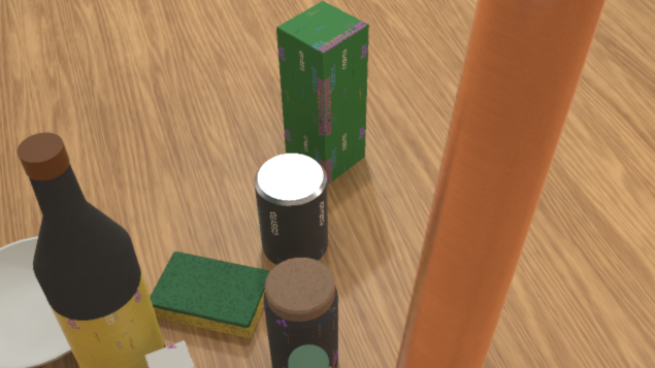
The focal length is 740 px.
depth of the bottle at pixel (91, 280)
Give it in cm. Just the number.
56.5

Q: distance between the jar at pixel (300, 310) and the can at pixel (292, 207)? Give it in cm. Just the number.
14.3

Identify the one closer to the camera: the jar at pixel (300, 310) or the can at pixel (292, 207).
jar

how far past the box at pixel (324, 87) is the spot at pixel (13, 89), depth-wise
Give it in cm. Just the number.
24.8

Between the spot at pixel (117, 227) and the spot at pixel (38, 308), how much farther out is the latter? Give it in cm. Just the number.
18.8

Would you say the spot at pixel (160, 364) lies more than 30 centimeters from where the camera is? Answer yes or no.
Yes.

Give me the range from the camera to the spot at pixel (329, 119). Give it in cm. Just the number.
82.9

